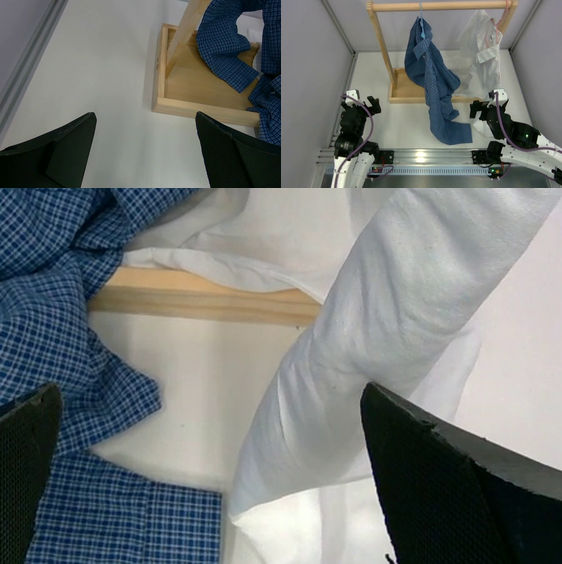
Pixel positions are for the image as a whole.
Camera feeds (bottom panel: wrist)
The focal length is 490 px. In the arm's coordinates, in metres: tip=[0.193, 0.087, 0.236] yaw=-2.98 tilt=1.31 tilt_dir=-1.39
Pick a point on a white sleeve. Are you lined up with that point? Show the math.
White sleeve: at (420, 298)
Going straight down, the gripper lands at: (230, 486)
Gap right in the picture ≈ 0.058 m
Gap up in the picture ≈ 0.017 m
Picture right, in the arm's axes = (cos(yaw), sin(yaw)) = (cos(-2.98), sin(-2.98)) = (-0.987, -0.161)
Picture up, in the arm's axes = (-sin(yaw), cos(yaw)) = (0.161, -0.987)
Move = gap right * picture right + gap up * picture up = 0.058 * (-0.987, -0.161) + 0.017 * (0.161, -0.987) = (-0.055, -0.026) m
Goal = tip + move = (0.193, 0.087) + (-0.055, -0.026) = (0.138, 0.061) m
Length of the move = sqrt((-0.055)^2 + (-0.026)^2) = 0.061 m
Lined up (within 0.02 m)? 0.061 >= 0.02, so no
